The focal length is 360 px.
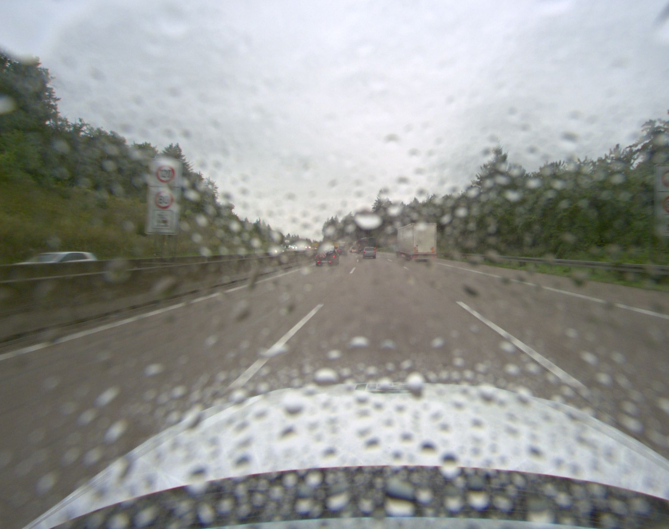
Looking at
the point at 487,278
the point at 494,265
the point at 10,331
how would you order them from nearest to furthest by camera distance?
the point at 10,331 < the point at 487,278 < the point at 494,265

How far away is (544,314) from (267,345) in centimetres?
579

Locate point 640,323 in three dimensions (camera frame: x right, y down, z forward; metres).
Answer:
(5.85, 1.13, 6.29)

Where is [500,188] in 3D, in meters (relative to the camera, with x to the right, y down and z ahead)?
(25.22, -11.27, 51.35)

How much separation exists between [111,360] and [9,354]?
1.97m

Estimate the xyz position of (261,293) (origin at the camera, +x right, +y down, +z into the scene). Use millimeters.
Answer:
(-2556, 1009, 13869)

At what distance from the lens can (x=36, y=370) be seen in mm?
5555

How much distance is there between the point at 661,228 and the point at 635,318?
30.2 ft

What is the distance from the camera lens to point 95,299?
30.8 feet

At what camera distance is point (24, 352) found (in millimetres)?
6518

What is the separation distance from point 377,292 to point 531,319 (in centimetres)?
608

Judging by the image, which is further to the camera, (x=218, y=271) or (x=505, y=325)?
(x=218, y=271)

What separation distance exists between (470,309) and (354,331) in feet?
10.9

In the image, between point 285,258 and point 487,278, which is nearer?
point 487,278

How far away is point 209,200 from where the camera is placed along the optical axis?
1524 centimetres

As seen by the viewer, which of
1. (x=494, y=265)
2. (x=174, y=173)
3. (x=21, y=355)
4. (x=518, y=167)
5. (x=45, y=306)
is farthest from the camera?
(x=518, y=167)

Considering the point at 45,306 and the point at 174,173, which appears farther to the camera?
the point at 174,173

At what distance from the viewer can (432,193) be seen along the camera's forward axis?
35.0 m

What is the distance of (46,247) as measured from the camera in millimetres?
36965

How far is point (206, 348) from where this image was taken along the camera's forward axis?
20.1ft

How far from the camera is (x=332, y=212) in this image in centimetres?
2885

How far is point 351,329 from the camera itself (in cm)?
705

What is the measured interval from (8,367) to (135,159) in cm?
1045
